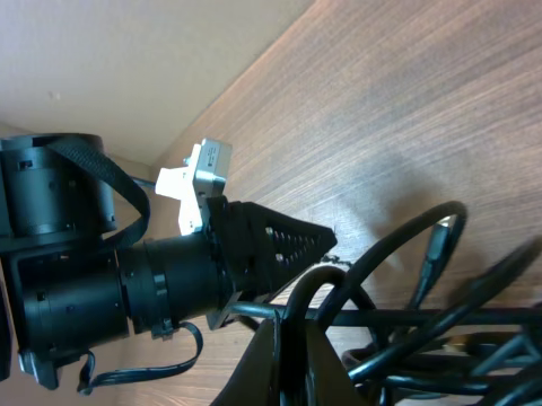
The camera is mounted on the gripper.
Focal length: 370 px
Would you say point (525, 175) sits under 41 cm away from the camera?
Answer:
Yes
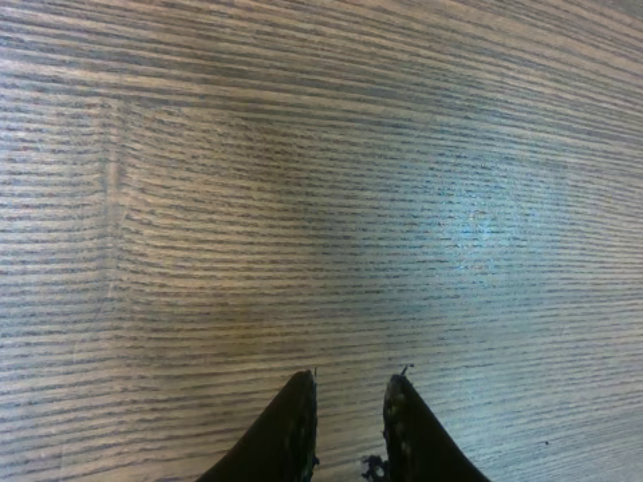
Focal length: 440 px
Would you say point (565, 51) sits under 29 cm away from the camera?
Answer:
Yes
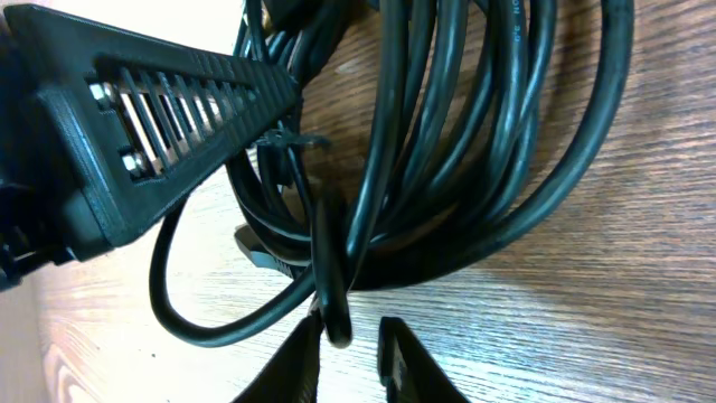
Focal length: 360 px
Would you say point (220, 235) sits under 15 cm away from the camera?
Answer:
No
